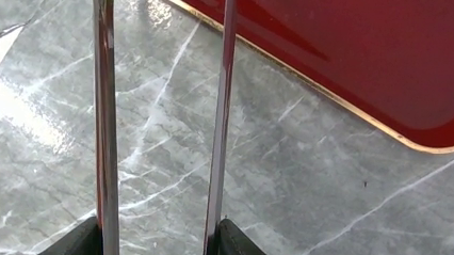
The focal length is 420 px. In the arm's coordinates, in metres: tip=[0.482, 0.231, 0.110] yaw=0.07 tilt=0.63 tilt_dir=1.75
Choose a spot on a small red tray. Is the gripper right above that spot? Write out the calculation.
Small red tray: pixel (378, 28)
Going straight down, the gripper lands at: (178, 168)
Gap right in the picture ≈ 0.099 m
Gap up in the picture ≈ 0.074 m
Picture right, in the arm's axes = (cos(yaw), sin(yaw)) = (cos(0.07), sin(0.07)) = (0.998, 0.070)
Picture up, in the arm's axes = (-sin(yaw), cos(yaw)) = (-0.070, 0.998)
Move = gap right × picture right + gap up × picture up = 0.099 × (0.998, 0.070) + 0.074 × (-0.070, 0.998) = (0.094, 0.081) m
Target = tip + move = (0.482, 0.231) + (0.094, 0.081) = (0.576, 0.312) m
Length of the move = √(0.094² + 0.081²) = 0.124 m
Lined up (within 0.02 m)? 0.124 ≥ 0.02, so no
